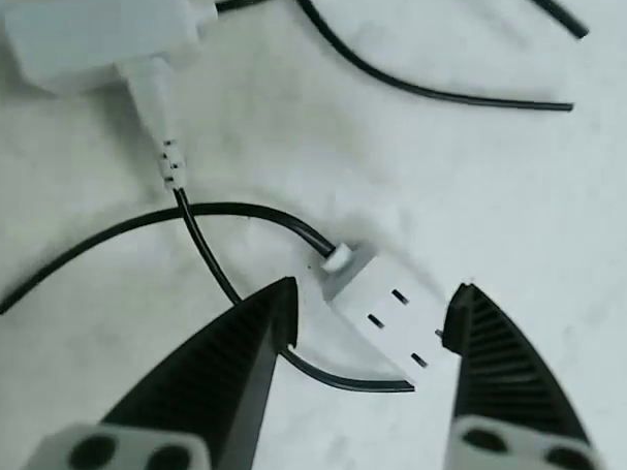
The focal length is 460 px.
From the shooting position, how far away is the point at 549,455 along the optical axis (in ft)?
0.230

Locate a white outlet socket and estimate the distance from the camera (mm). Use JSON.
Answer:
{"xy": [389, 318], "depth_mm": 170}

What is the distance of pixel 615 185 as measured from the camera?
0.180 meters

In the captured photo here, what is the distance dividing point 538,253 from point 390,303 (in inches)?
2.55

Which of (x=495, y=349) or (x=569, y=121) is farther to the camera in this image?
(x=569, y=121)

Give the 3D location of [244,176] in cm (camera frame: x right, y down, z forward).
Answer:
(-2.5, -2.1, 16.6)

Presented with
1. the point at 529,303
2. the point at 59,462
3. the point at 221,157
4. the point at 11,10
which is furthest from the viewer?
the point at 529,303

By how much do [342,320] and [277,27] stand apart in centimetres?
10.6

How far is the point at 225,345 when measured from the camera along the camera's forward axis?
106mm

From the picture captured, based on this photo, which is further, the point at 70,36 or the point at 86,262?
the point at 86,262

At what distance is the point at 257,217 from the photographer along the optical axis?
0.545 ft

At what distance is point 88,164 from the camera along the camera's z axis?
0.527 ft

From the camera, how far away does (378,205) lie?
17.2cm

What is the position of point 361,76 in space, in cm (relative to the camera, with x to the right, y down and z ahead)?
(1.7, -5.6, 16.4)

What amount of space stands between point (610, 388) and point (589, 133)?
0.361ft

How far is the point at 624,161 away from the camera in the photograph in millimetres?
179

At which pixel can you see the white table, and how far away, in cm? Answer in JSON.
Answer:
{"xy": [567, 224], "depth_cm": 18.1}

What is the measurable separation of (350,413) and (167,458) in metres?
0.129

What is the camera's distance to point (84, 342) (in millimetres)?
172
